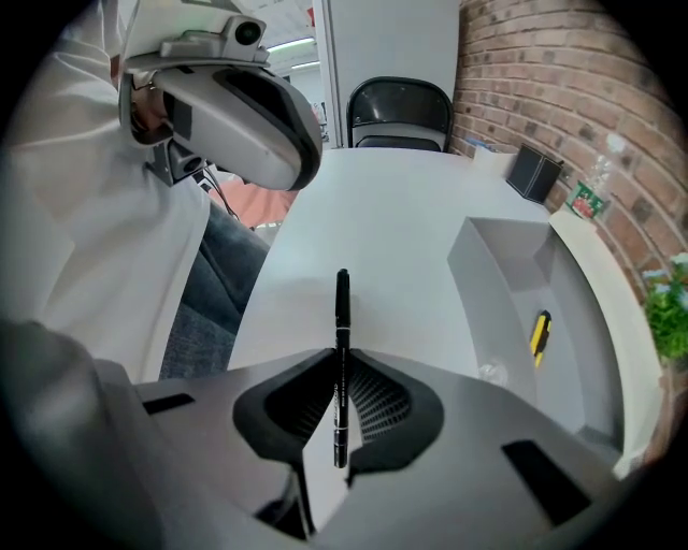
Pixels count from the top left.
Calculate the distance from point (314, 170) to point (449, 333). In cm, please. About 15.0 cm.
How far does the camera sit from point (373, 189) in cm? About 26.0 cm.
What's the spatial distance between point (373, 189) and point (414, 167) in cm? About 16.5 cm.
